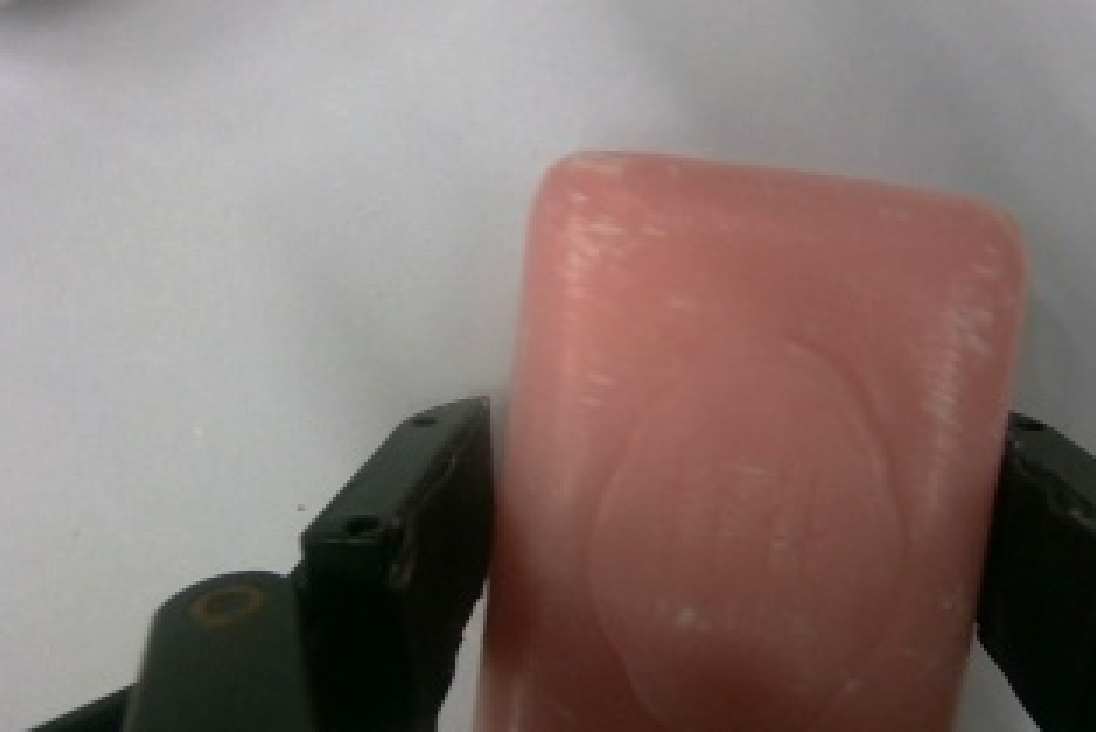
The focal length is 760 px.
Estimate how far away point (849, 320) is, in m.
0.065
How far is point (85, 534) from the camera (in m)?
0.109
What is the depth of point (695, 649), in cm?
6.8
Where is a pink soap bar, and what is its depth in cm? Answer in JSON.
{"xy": [772, 313], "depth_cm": 6.5}
